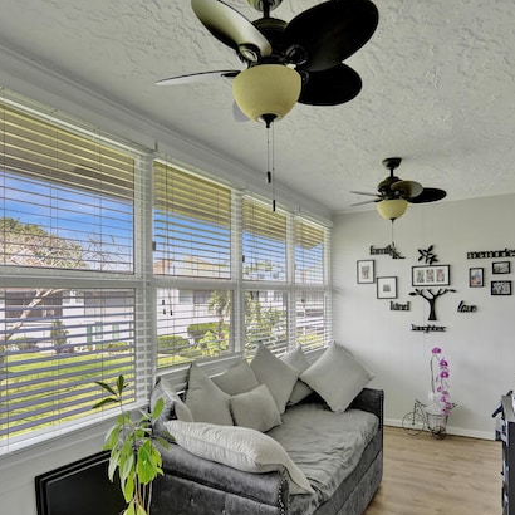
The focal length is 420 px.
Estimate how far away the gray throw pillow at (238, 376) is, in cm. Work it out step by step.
Endpoints: (217, 387), (251, 369)
Actual size: about 29.3 cm
Size in pixels = sqrt((251 - 217)^2 + (387 - 369)^2) = 38 px
Depth = focal length * actual size / size in pixels = 420 * 29.3 / 38 = 323.8 cm
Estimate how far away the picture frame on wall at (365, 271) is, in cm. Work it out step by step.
Endpoints: (365, 259), (365, 284)
Actual size: about 31.6 cm
Size in pixels = 284 - 259 = 25 px
Depth = focal length * actual size / size in pixels = 420 * 31.6 / 25 = 530.9 cm
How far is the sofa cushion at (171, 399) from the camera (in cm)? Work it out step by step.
Endpoints: (158, 377), (191, 421)
Actual size: about 32.1 cm
Size in pixels = sqrt((191 - 158)^2 + (421 - 377)^2) = 55 px
Depth = focal length * actual size / size in pixels = 420 * 32.1 / 55 = 245.1 cm
